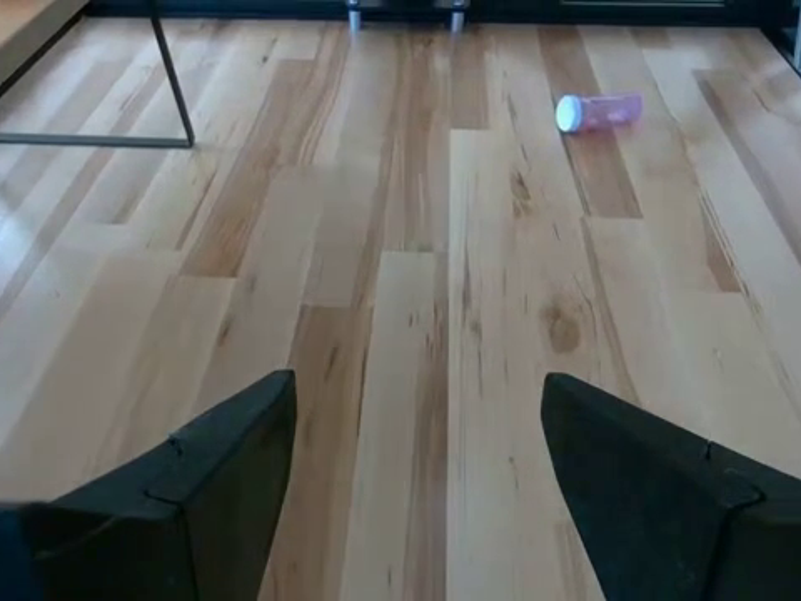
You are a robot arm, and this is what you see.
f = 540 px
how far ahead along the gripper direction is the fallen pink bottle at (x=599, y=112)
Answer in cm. 35.6cm.
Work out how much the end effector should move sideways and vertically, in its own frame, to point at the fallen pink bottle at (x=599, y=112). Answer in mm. Right by 162mm, up by 53mm.
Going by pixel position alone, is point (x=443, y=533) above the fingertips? No.
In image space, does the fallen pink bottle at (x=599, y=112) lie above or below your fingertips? Above.
